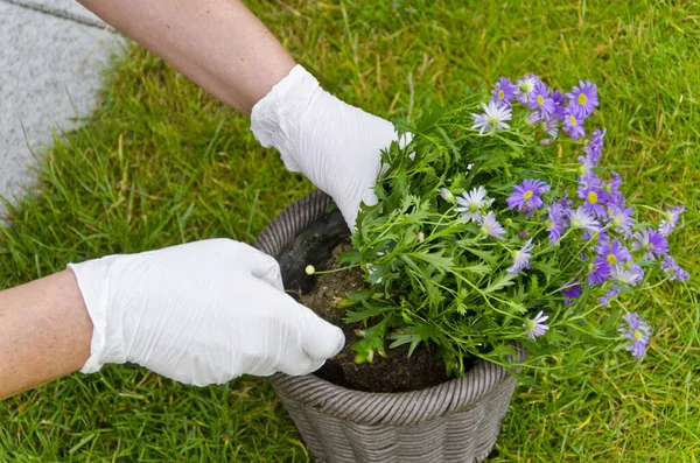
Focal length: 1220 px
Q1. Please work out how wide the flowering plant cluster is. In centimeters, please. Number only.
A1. 27.5

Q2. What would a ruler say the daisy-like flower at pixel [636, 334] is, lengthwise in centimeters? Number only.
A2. 3.7

